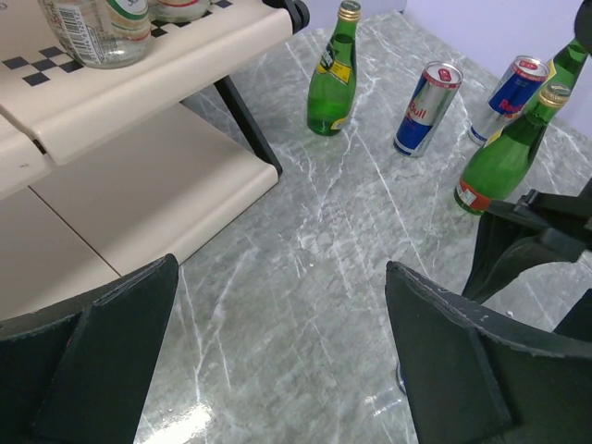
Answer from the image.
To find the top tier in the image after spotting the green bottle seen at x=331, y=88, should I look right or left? left
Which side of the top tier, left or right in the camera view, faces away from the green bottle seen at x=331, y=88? left
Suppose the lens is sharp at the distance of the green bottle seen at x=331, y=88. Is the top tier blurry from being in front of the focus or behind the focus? in front of the focus
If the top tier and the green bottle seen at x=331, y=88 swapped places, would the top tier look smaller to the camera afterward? yes
